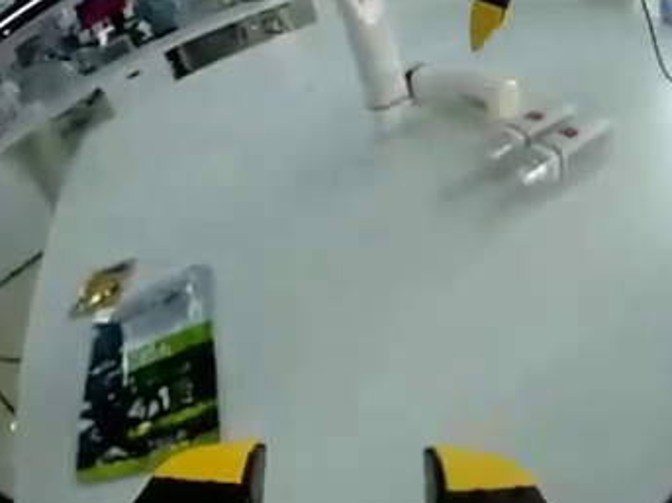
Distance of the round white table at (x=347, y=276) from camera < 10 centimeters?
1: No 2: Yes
1
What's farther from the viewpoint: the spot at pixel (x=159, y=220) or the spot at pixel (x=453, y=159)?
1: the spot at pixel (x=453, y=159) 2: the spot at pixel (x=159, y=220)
2
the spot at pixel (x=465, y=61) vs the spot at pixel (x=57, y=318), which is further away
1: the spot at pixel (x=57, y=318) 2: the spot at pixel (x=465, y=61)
2
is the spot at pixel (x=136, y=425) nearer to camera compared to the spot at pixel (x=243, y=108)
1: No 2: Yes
2
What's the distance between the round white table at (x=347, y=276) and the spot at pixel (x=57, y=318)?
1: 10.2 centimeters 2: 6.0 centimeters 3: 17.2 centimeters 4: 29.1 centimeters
4
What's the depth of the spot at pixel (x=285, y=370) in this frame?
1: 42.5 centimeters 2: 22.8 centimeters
2
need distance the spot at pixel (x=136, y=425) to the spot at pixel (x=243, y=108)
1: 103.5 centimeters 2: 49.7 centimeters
2
